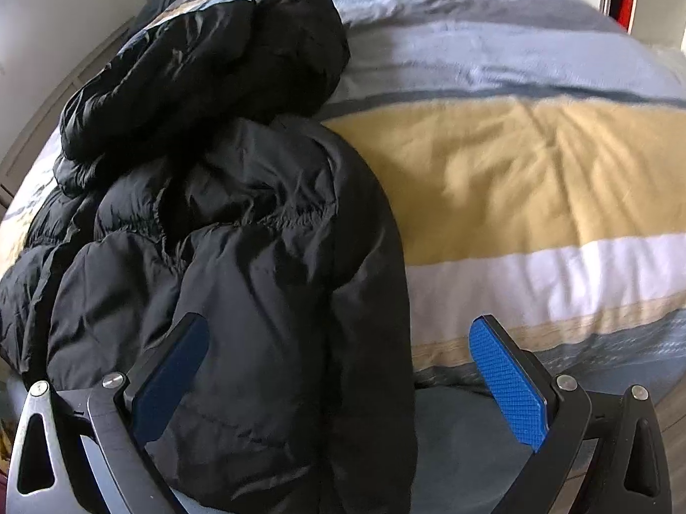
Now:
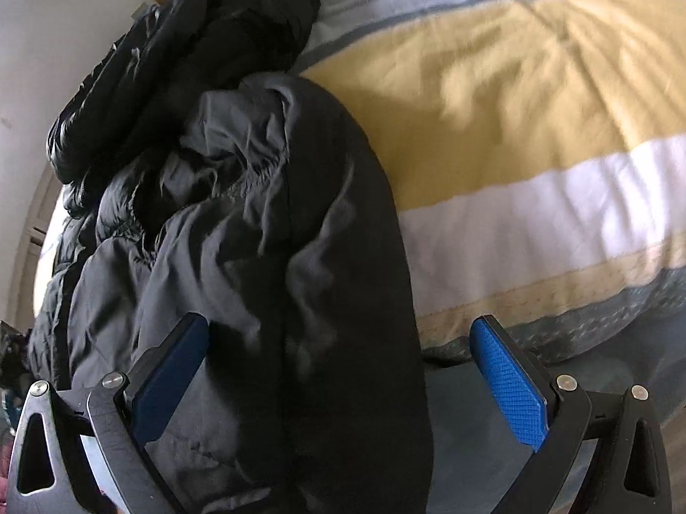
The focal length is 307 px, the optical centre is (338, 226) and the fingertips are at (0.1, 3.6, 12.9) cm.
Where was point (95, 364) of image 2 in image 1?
[90, 352]
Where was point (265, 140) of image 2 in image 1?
[313, 189]
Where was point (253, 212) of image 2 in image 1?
[297, 247]
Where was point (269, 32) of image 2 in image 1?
[303, 74]
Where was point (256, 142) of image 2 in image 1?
[305, 188]
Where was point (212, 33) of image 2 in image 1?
[256, 62]
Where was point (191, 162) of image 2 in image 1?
[224, 183]
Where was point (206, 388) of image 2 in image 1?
[256, 385]
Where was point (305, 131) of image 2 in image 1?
[348, 190]
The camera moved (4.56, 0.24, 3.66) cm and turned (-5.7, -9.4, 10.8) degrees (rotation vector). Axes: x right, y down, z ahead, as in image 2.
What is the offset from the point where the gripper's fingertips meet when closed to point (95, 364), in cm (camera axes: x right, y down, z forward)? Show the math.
Match in image 1: (90, 352)
Lens distortion: too large to triangulate
Depth ~ 15.9 cm
Right of the camera ~ -18.4 cm
Down from the camera ~ 10.5 cm
Offset = (right, down, depth) - fingertips = (-18.4, 10.5, 15.9) - (0.1, 3.6, 12.9) = (-18.5, 6.9, 3.0) cm
Is that point where the fingertips would close? no
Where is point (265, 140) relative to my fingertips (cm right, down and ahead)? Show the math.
Match in image 1: (313, 189)
Lens distortion: small
With the camera's turn undone = (313, 189) rotated by (5.7, 9.4, -10.8) degrees = (354, 158)
Parallax in x = 354 - 265 = 89 px
Pixels from centre = 354 - 338 = 16 px
Depth = (focal length * move right - pixels from centre * move ahead) / parallax = (307 * 4.56 - 16 * 3.66) / 89 = (1399.92 - 58.56) / 89 = 1341.36 / 89 = 15.1 cm
Right of the camera ~ -3.8 cm
Down from the camera ~ -4.4 cm
Offset = (right, down, depth) - fingertips = (-3.8, -4.4, 15.1) - (0.1, 3.6, 12.9) = (-3.9, -8.0, 2.2) cm
Is that point where the fingertips would close? no
